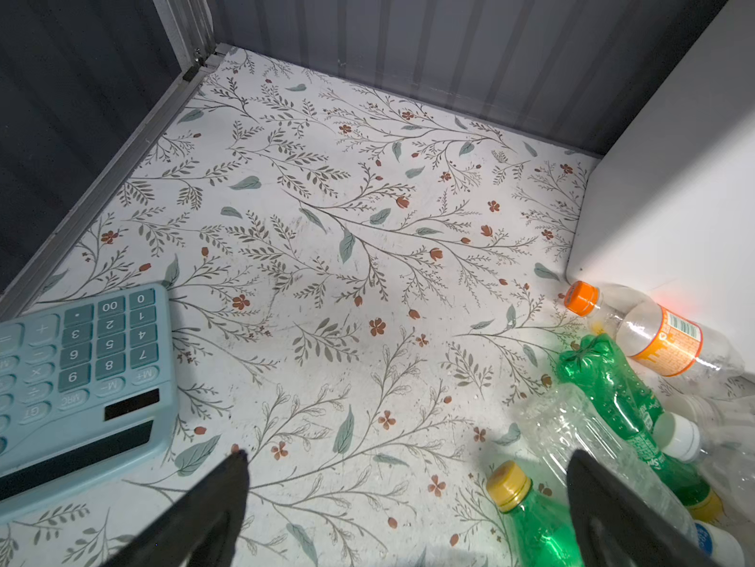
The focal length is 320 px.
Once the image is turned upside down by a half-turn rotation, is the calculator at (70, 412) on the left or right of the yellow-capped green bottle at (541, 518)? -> right
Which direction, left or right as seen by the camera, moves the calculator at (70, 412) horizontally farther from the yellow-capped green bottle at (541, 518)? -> left
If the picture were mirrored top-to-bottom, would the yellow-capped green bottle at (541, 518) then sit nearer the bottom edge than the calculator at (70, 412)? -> no
